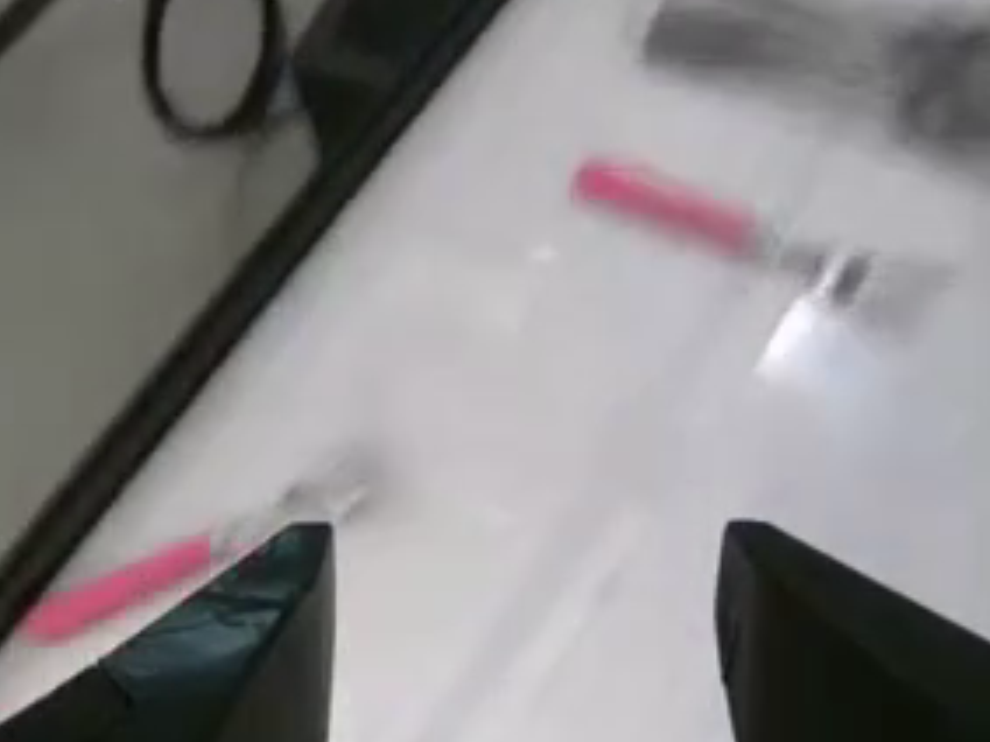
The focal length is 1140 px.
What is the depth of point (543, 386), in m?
0.558
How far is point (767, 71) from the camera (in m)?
0.618
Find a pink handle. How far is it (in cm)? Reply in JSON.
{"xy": [75, 607], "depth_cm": 52.9}
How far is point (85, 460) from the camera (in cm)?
55.4
